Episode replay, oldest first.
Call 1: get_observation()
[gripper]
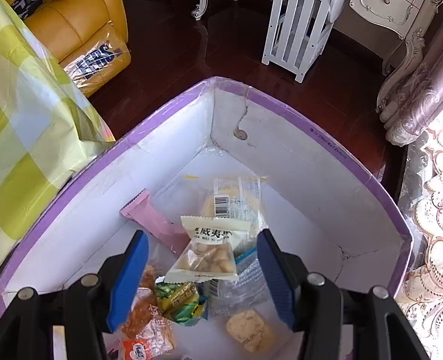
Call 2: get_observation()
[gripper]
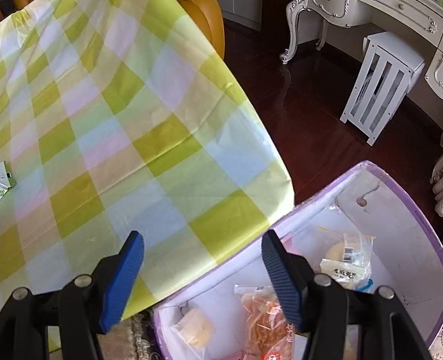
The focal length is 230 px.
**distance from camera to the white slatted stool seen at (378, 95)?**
~31.9in

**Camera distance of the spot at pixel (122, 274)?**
~3.3in

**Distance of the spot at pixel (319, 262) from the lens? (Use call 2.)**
~11.6in

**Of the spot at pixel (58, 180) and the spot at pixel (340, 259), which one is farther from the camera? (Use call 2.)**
the spot at pixel (340, 259)

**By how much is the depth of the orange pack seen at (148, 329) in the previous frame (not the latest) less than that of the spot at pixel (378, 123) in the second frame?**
28.6in

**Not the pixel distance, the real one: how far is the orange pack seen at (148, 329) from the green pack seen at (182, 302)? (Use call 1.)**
~1.7in

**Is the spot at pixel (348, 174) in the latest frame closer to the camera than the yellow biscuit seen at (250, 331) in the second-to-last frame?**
no

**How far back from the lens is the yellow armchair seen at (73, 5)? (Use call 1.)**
~21.6in

